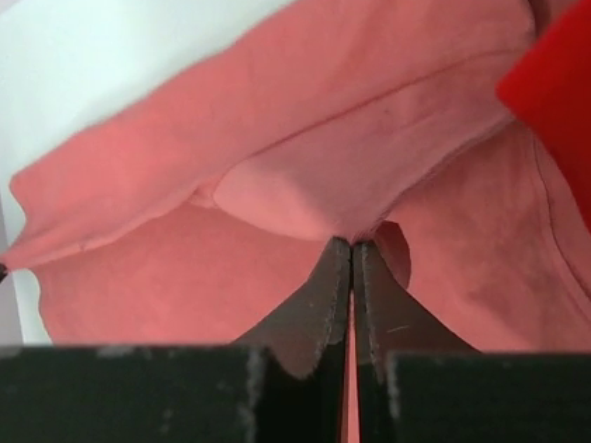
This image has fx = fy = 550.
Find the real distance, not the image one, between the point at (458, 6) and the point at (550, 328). 17.0 centimetres
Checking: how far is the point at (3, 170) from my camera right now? 74.3 centimetres
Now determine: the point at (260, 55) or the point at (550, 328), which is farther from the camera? the point at (260, 55)
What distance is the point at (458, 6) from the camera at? 27.3 centimetres
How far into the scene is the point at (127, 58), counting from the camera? 50.1 centimetres
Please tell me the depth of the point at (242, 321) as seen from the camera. 42.8 centimetres
